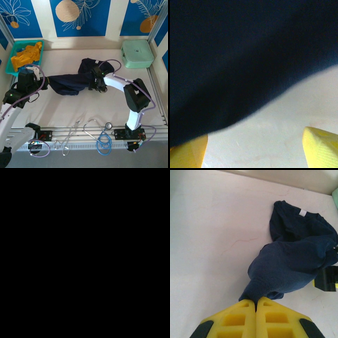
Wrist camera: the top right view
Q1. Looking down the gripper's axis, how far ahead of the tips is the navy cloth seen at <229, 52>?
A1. 3.7 cm

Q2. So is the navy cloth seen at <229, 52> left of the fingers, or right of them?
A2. Left

